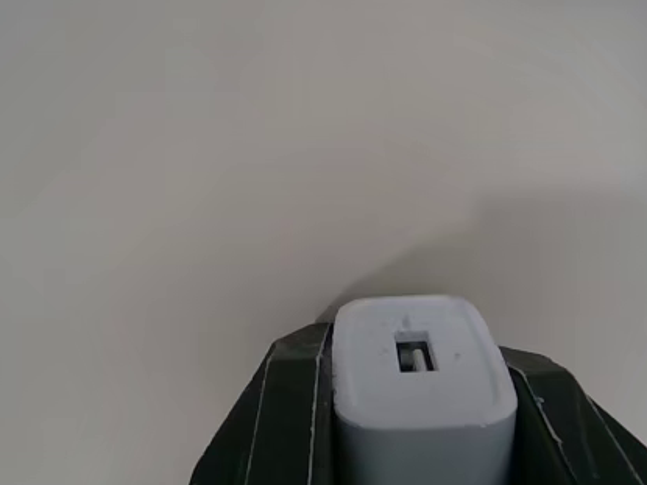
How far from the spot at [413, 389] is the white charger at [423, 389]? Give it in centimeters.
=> 0.1 cm
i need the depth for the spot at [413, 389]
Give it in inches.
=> Maybe 2.9 in.
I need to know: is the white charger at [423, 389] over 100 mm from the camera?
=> Nope
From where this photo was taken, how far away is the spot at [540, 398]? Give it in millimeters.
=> Looks like 72 mm.
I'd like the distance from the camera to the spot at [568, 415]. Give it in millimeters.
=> Estimated at 68 mm.
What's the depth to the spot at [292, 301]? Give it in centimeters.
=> 10.8 cm, roughly.
